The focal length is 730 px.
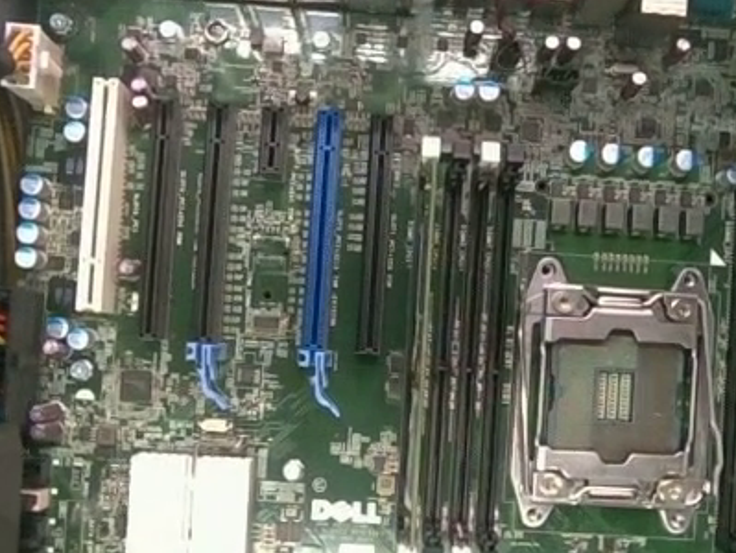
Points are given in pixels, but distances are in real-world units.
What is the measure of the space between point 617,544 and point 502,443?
0.060 metres

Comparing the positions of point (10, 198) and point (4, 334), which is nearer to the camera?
point (4, 334)

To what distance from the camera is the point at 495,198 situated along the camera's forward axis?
0.280m

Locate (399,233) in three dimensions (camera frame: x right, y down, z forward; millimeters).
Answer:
(12, -16, 282)

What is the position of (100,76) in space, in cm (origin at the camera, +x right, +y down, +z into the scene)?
(-10.3, -7.6, 28.9)

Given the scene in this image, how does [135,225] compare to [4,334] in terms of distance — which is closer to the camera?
[4,334]

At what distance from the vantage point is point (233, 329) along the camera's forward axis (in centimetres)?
27.9

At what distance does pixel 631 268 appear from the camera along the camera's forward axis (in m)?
0.280

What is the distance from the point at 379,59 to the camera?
28.9 cm

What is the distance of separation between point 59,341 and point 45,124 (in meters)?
0.084

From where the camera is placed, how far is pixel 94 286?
266mm

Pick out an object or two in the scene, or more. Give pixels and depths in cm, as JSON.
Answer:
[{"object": "socket", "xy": [615, 391], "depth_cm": 27.3}]

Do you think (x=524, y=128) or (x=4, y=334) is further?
(x=524, y=128)

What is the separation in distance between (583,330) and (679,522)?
85 millimetres

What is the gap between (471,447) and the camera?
0.893 feet

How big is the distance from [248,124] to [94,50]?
0.066 meters

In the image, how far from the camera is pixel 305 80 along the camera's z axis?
0.288 m

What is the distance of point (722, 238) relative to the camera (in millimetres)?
281
